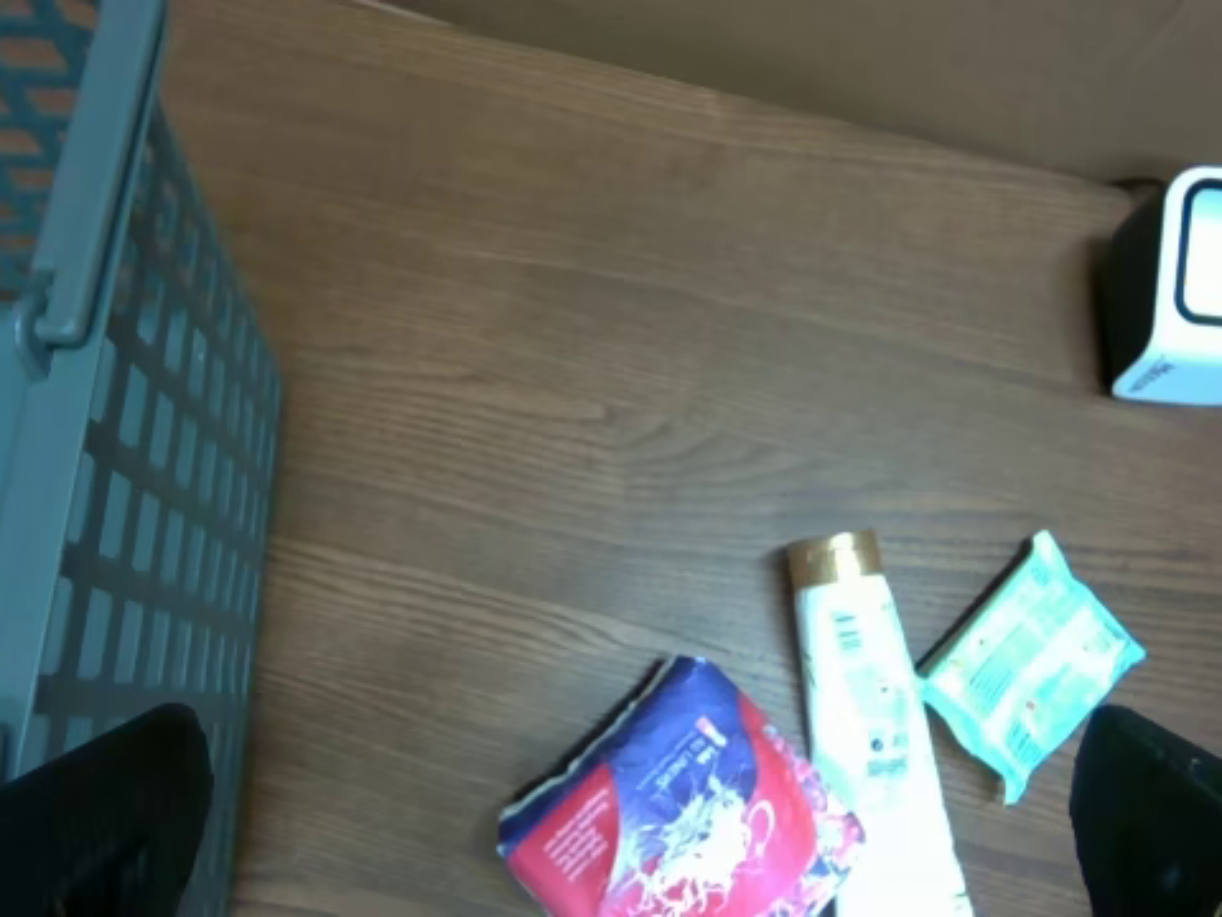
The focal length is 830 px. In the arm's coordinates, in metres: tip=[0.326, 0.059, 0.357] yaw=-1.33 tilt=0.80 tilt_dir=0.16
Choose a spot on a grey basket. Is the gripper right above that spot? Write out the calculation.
Grey basket: at (44, 373)
Going straight down, the gripper lands at: (562, 750)
Gap right in the image ≈ -0.134 m
Gap up in the image ≈ 0.086 m
Image right, in the arm's axes = (cos(yaw), sin(yaw)) = (cos(-1.33), sin(-1.33)) = (0.238, -0.971)
Image up, in the arm's axes = (-sin(yaw), cos(yaw)) = (0.971, 0.238)
Move = gap right * image right + gap up * image up = -0.134 * (0.238, -0.971) + 0.086 * (0.971, 0.238) = (0.052, 0.151) m
New position = tip + move = (0.326, 0.059) + (0.052, 0.151) = (0.378, 0.210) m
Length of the move = sqrt(0.052^2 + 0.151^2) = 0.160 m
Lined up (within 0.02 m)? 0.160 >= 0.02, so no
